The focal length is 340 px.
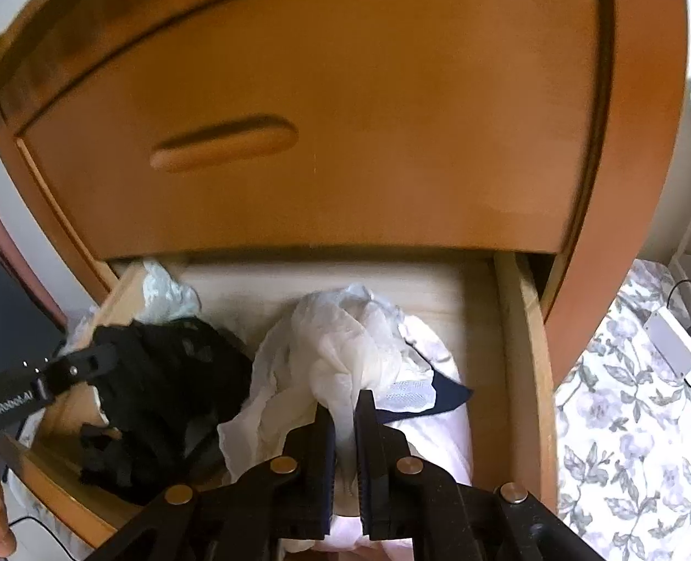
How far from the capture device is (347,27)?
0.361 feet

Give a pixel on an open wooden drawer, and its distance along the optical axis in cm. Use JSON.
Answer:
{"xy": [528, 340], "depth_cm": 18.0}

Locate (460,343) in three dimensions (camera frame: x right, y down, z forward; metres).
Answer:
(0.091, 0.049, 0.253)

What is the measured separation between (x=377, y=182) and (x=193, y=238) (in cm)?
13.4

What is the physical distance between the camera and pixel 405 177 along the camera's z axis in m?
0.159

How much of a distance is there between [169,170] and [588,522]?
0.515 metres

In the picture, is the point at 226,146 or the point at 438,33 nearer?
the point at 438,33

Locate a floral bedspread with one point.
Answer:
[632, 428]

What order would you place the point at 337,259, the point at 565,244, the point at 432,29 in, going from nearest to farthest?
the point at 432,29 → the point at 565,244 → the point at 337,259

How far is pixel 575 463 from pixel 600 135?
14.49 inches

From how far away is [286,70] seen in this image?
12.8cm

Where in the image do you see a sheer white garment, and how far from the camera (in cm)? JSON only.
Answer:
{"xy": [335, 340], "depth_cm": 13.5}

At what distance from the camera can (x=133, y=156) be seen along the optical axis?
0.172 m

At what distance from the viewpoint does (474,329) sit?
0.851ft

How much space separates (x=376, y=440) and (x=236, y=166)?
0.504 ft

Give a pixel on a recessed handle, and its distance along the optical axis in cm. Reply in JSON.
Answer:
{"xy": [225, 143], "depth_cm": 16.3}

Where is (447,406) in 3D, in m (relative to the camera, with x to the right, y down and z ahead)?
(0.067, 0.081, 0.203)

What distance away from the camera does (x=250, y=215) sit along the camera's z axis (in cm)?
19.4

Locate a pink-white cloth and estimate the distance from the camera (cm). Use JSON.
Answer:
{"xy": [440, 439], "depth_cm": 18.9}

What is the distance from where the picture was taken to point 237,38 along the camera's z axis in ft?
0.385

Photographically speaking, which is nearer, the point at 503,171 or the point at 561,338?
the point at 503,171

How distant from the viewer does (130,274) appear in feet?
0.955
